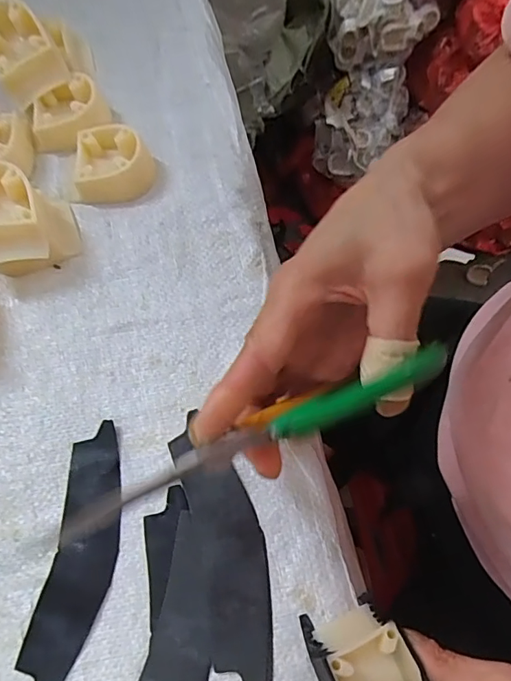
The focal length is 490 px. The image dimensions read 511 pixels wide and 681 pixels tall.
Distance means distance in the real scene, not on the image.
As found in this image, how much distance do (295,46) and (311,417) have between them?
3.685ft

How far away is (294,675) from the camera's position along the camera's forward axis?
0.220 m

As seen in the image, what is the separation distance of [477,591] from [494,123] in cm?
34.6

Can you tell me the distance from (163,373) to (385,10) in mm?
1014

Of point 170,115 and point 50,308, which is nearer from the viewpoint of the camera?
point 50,308

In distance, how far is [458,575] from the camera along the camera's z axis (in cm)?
38.6

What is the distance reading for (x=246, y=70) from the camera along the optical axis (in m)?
1.040

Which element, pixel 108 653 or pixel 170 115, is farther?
pixel 170 115

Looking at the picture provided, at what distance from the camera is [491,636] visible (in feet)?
1.180

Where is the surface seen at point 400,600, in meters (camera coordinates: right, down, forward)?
(0.136, 0.242, 0.402)

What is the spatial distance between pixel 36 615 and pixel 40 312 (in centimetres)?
19.1

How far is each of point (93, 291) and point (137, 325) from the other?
0.040 m

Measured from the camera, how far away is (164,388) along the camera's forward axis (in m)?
0.309

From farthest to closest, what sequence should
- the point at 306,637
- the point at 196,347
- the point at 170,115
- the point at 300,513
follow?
the point at 170,115 > the point at 196,347 > the point at 300,513 > the point at 306,637

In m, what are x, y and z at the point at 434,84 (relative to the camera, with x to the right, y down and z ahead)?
(0.358, -0.475, 1.098)

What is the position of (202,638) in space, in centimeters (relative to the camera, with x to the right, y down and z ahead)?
(-2.9, 15.9, 22.9)

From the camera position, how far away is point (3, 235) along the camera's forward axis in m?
0.327

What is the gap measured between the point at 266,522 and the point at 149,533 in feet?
0.222

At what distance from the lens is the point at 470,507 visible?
29.5cm

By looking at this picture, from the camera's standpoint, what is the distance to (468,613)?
37.5 cm

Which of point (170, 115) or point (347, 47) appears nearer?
point (170, 115)

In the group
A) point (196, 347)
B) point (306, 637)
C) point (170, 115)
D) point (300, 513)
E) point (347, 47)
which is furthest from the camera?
point (347, 47)

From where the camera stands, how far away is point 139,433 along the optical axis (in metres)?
0.295
